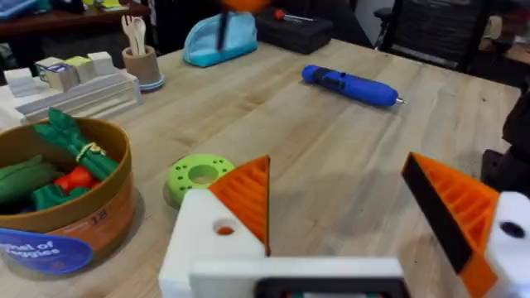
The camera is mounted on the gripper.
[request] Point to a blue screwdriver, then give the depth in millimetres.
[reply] (x=352, y=85), 611mm
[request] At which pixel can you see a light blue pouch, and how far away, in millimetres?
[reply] (x=238, y=36), 745mm
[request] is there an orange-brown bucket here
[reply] Yep.
